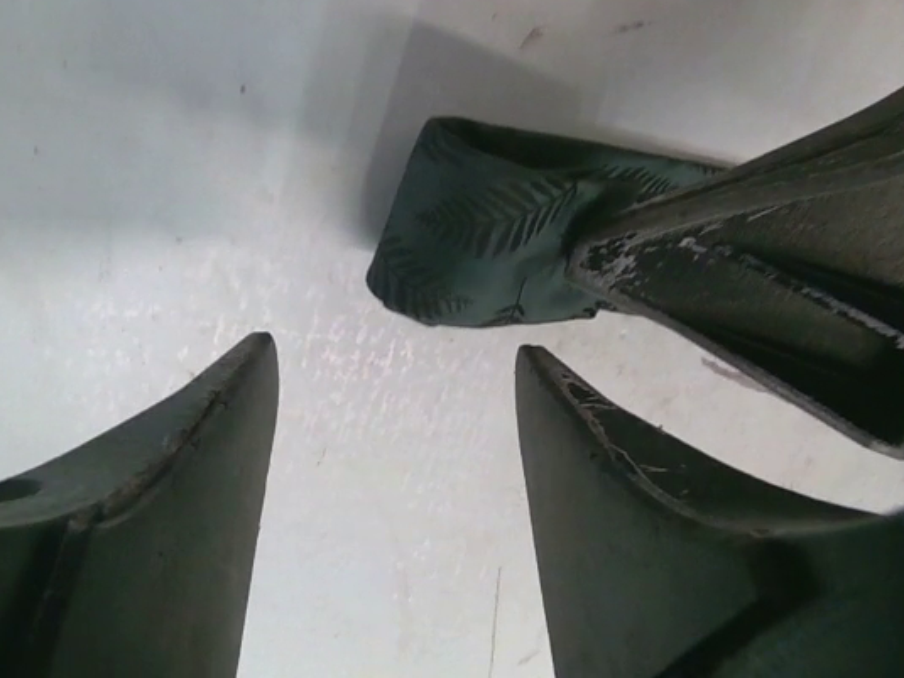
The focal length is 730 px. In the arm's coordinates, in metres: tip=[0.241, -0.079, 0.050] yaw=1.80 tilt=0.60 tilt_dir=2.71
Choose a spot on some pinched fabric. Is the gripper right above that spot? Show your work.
Pinched fabric: at (506, 188)
Where the gripper would land: (325, 276)
Gap right in the picture ~ 0.034 m
Gap up in the picture ~ 0.028 m
Picture right, in the arm's axes = (cos(yaw), sin(yaw)) = (cos(1.80), sin(1.80)) = (-0.227, 0.974)
Picture up, in the arm's axes = (-sin(yaw), cos(yaw)) = (-0.974, -0.227)
Move = gap right * picture right + gap up * picture up = 0.034 * (-0.227, 0.974) + 0.028 * (-0.974, -0.227) = (-0.035, 0.027) m
Target = tip + move = (0.241, -0.079) + (-0.035, 0.027) = (0.206, -0.052) m
Distance to move = sqrt((-0.035)**2 + 0.027**2) = 0.044 m
Lined up (within 0.02 m)? 0.044 >= 0.02, so no
